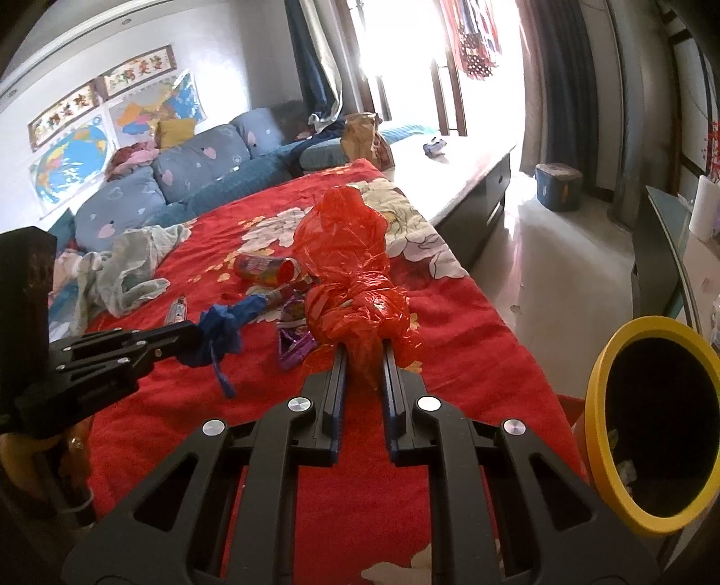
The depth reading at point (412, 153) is 126.4 cm.
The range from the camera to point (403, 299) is 13.6 cm.
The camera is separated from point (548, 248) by 114.6 cm.
